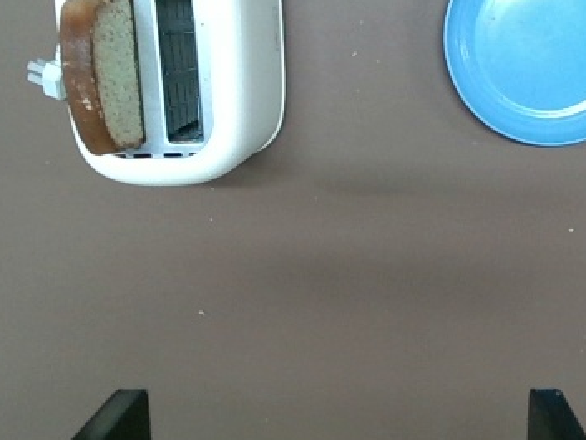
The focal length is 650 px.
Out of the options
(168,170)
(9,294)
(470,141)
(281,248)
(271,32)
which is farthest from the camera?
(9,294)

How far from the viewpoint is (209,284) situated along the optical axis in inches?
26.60

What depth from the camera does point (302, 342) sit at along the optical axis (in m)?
0.678

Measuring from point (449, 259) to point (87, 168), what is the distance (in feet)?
1.202

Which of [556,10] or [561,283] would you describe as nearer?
[556,10]

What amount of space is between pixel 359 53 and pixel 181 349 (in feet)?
1.164

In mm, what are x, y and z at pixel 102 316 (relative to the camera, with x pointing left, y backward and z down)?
(193, -705, 97)

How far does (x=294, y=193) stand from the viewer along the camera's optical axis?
2.080 ft

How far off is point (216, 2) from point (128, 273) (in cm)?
34.0

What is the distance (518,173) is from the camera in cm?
59.3

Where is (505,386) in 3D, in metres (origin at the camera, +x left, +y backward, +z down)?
(-0.220, -0.658, 0.172)

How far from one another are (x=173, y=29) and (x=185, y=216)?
228 millimetres

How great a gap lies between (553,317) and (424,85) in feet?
0.881

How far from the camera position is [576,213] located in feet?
1.953

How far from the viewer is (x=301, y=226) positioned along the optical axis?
64.3 centimetres

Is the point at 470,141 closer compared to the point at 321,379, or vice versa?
the point at 470,141

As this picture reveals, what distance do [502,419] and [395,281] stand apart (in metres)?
0.189

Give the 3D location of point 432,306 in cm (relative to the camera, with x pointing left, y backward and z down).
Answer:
(-14.1, -64.5, 8.7)

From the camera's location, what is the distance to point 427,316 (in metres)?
0.649

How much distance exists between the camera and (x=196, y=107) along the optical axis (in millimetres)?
525

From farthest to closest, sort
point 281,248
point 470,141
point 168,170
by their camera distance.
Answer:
point 281,248, point 470,141, point 168,170

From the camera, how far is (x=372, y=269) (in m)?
0.644
